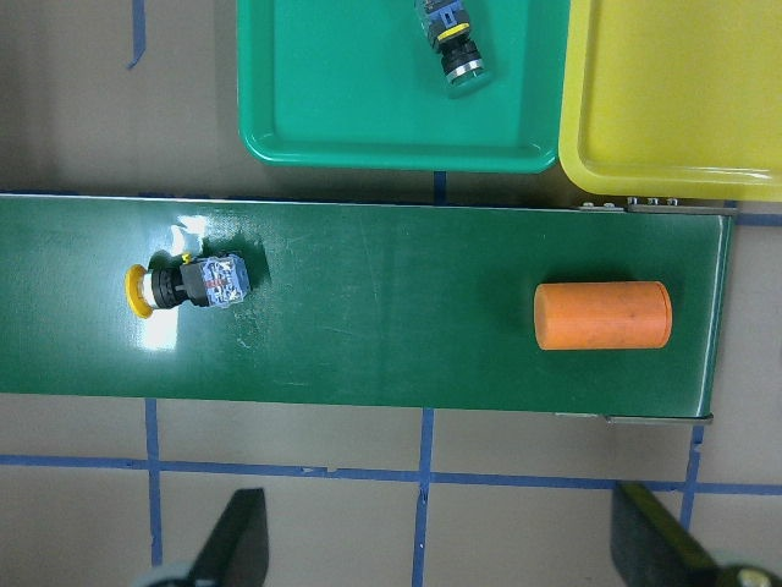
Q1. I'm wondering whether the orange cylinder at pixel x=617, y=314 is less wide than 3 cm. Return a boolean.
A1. false

